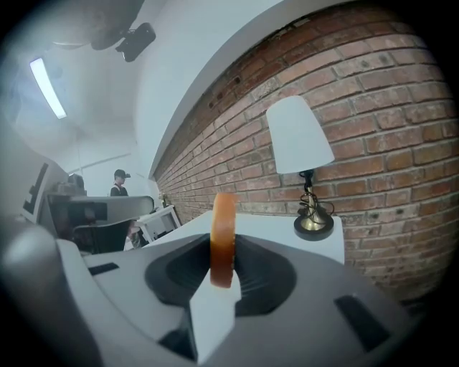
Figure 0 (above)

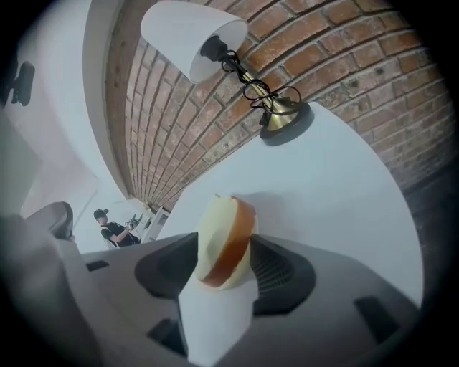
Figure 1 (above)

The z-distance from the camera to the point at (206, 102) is 28.3 cm.
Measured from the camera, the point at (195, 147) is 43.2 cm away.
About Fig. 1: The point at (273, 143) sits 20.6 cm from the camera.
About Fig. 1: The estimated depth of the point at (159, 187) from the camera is 88.9 cm.
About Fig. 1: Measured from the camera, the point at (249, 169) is 24.1 cm away.
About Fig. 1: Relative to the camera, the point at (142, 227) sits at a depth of 131.0 cm.
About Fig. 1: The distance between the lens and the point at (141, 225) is 132.0 cm.
